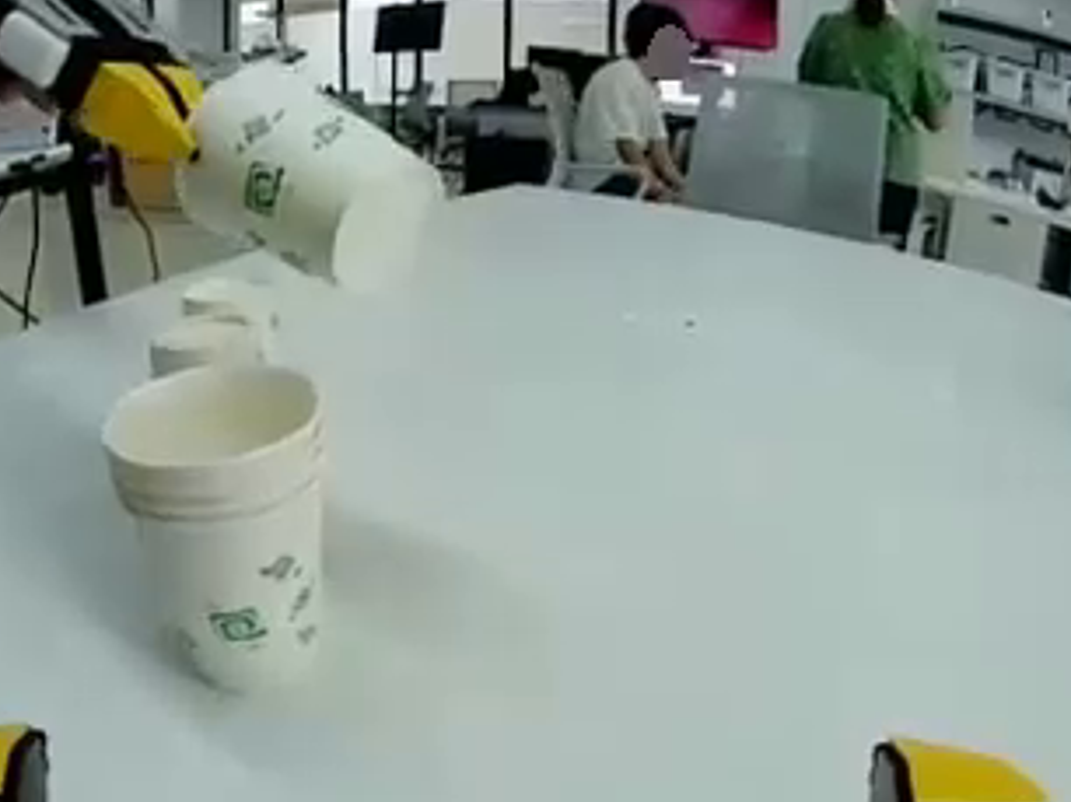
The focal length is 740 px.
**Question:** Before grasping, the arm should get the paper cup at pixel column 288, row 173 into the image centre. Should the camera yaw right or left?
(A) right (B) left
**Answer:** (B) left

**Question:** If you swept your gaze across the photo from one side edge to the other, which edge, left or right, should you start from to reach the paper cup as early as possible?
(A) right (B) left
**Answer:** (B) left

